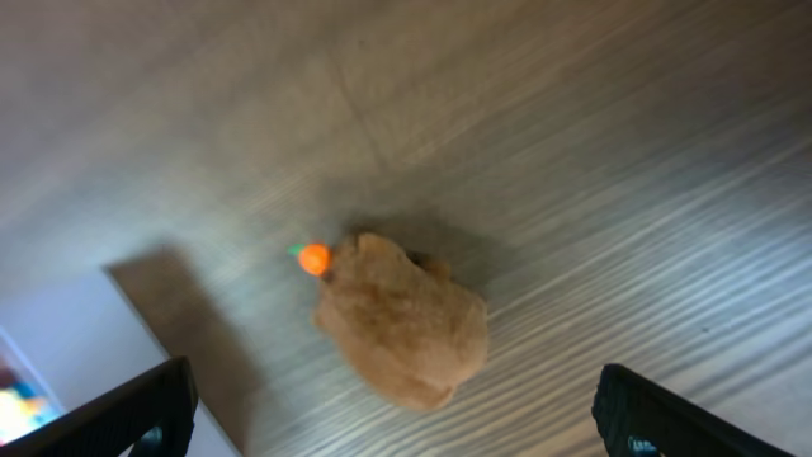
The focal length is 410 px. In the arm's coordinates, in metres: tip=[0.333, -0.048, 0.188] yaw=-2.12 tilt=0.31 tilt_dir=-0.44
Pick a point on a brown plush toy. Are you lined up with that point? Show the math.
Brown plush toy: at (401, 317)
Going straight down, the gripper lands at: (414, 242)
Error right in the image: about -0.005 m
Error up in the image: about -0.028 m
Image right, in the arm's axes = (cos(yaw), sin(yaw)) = (cos(-2.12), sin(-2.12)) = (-0.522, -0.853)
Image up, in the arm's axes = (-sin(yaw), cos(yaw)) = (0.853, -0.522)
Move = error right * image right + error up * image up = -0.005 * (-0.522, -0.853) + (-0.028) * (0.853, -0.522) = (-0.021, 0.019) m
Goal = tip + move = (0.333, -0.048) + (-0.021, 0.019) = (0.312, -0.029) m
Distance to move = sqrt((-0.021)^2 + 0.019^2) = 0.028 m
Lined up (within 0.02 m)? 0.028 >= 0.02, so no
